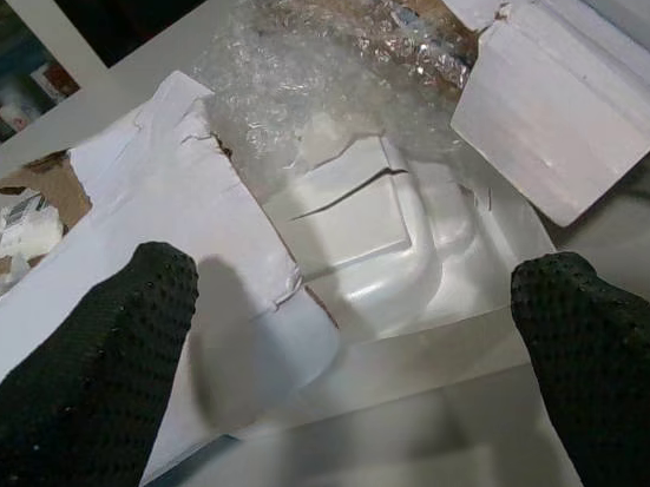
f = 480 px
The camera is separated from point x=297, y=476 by 15.1cm.
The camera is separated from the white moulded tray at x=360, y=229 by 15.5cm.
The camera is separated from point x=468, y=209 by 15.3cm.
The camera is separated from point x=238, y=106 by 17.9cm.
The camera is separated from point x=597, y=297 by 7.7cm.
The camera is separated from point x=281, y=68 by 17.7cm.
